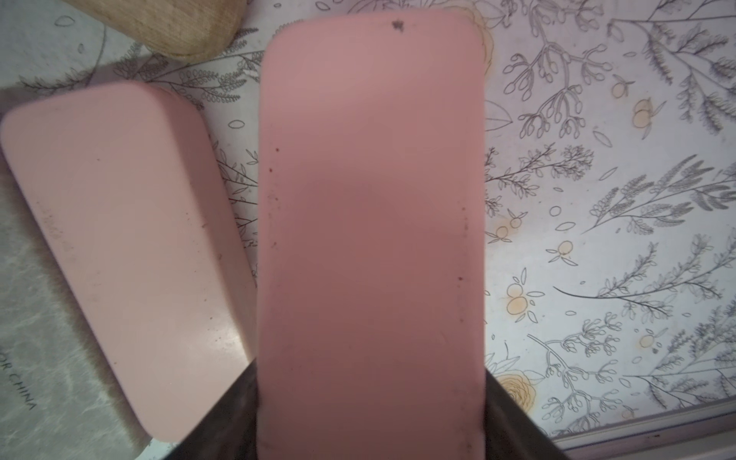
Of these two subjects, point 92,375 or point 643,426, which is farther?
point 643,426

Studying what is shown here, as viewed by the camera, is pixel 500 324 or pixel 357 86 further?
pixel 500 324

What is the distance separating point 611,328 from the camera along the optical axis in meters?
0.16

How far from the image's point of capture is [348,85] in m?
0.07

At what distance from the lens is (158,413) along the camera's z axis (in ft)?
0.43

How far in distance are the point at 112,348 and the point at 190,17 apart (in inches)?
5.63

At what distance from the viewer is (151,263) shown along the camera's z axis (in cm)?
11.5

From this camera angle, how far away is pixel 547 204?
0.464 ft

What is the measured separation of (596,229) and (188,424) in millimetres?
243

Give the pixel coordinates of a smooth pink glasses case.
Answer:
(370, 223)

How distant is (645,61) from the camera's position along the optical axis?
0.410 ft

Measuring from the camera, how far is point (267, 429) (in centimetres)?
7.5

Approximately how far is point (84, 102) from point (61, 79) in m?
0.04

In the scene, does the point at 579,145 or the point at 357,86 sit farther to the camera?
the point at 579,145

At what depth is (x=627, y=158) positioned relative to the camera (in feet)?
0.45

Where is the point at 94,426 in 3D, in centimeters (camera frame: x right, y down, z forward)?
(-14.6, 10.1, 14.0)

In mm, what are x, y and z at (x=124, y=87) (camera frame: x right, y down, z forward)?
(-94, -51, 100)

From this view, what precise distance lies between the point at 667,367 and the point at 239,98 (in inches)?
11.88
